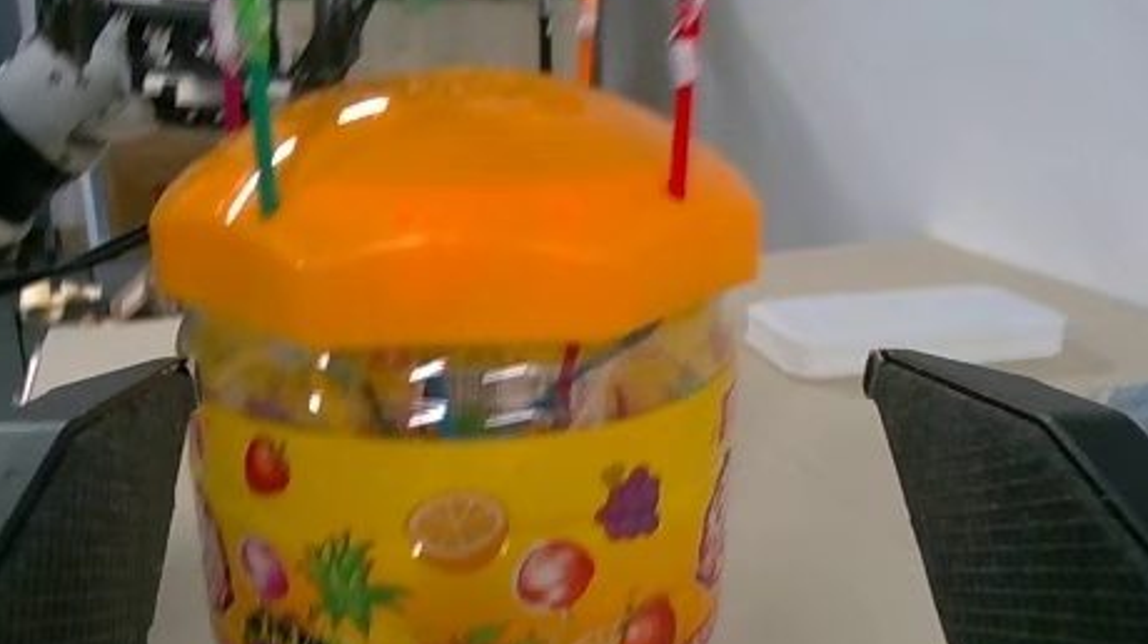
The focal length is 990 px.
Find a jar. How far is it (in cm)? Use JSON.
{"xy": [462, 358], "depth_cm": 18.5}
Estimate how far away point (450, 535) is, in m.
0.194
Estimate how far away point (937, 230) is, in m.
0.926
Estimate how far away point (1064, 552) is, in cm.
7.0
